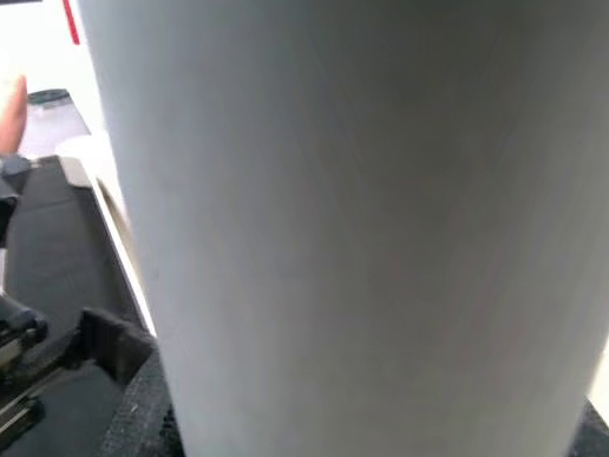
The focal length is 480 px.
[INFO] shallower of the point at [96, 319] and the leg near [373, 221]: The leg near [373, 221].
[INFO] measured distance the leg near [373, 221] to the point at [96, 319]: 169 mm.
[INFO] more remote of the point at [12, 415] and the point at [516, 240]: The point at [12, 415].
